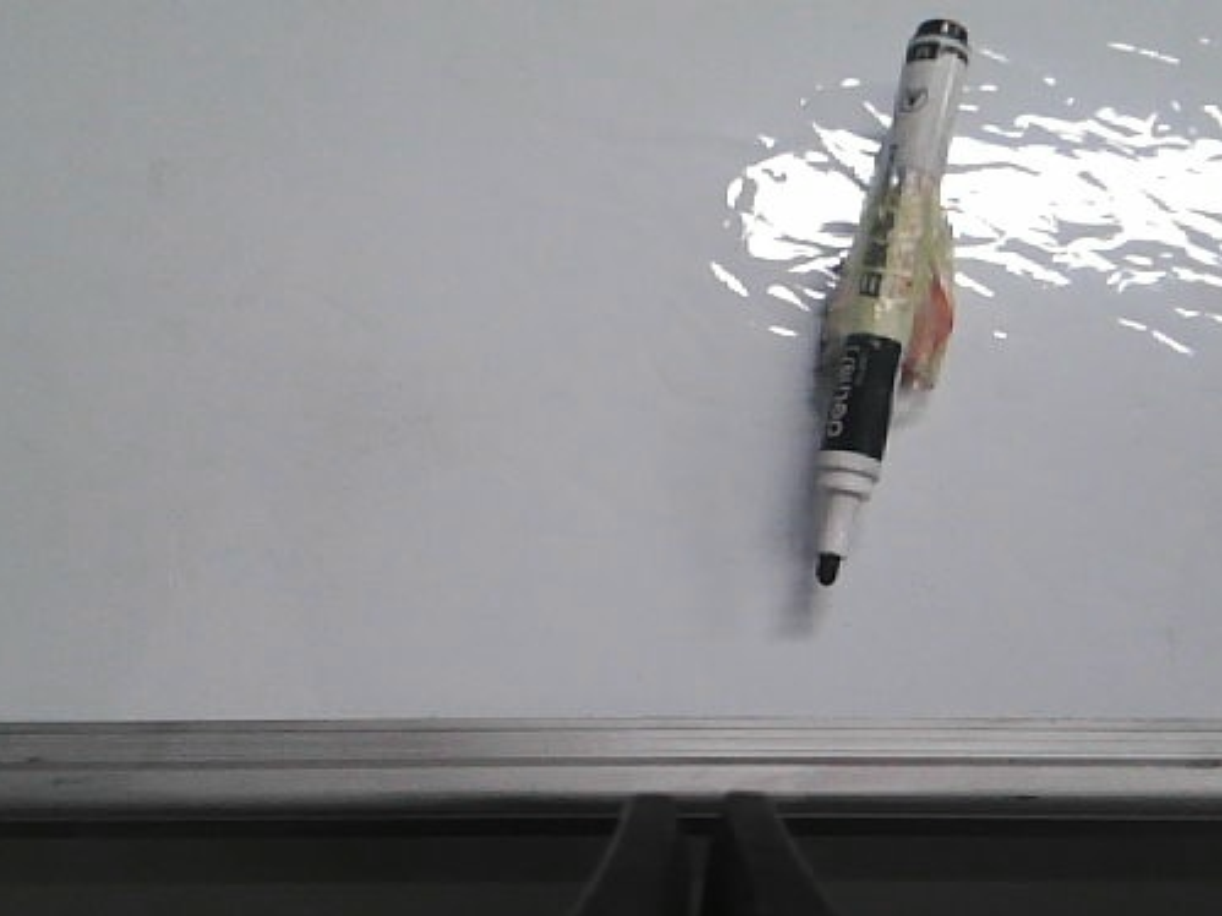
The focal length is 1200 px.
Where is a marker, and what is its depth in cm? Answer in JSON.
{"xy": [887, 319], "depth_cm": 27.2}
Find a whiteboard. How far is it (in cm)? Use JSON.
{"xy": [366, 341], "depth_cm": 29.3}
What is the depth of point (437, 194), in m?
0.303
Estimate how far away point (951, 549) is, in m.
0.285
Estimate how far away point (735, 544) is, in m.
0.284
